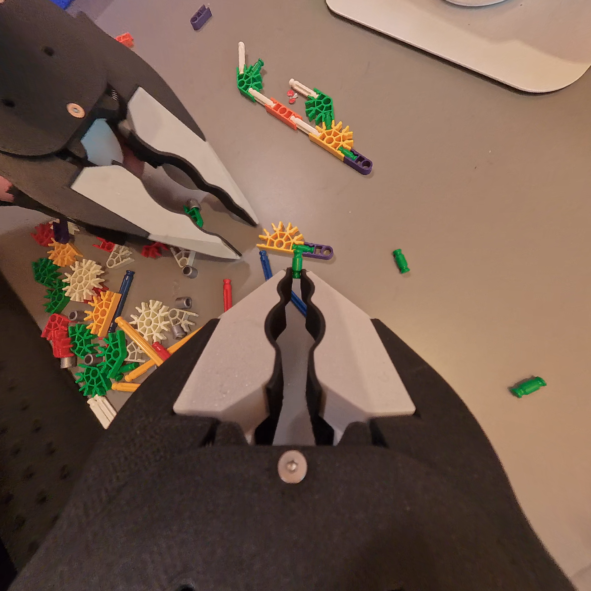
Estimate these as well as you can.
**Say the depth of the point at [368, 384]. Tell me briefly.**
It's roughly 7 cm from the lens.

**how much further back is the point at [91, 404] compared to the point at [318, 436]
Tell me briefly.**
The point at [91, 404] sits 3 cm further back.

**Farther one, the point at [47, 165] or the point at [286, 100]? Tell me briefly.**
I'd go with the point at [286, 100].

